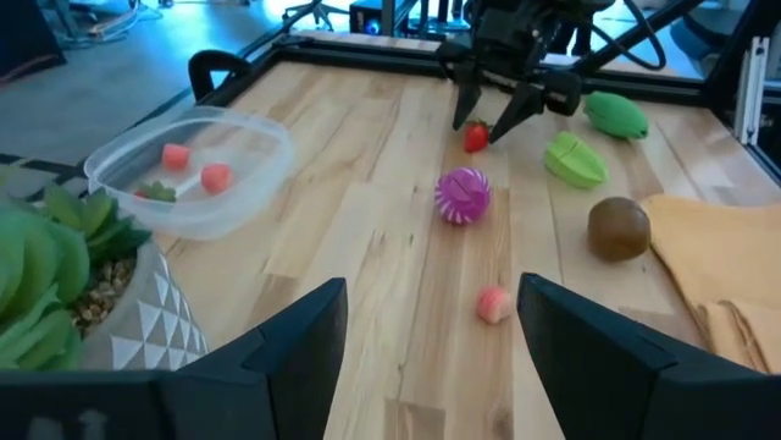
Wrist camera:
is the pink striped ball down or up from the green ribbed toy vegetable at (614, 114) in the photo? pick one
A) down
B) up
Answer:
A) down
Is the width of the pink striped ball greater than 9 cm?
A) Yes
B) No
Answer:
B) No
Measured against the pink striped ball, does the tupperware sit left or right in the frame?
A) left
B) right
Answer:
A) left
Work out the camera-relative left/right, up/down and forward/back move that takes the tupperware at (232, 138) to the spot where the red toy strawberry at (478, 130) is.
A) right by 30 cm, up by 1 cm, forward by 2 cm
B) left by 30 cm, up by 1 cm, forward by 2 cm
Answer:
A) right by 30 cm, up by 1 cm, forward by 2 cm
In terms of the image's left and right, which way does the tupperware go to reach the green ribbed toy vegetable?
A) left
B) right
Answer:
B) right
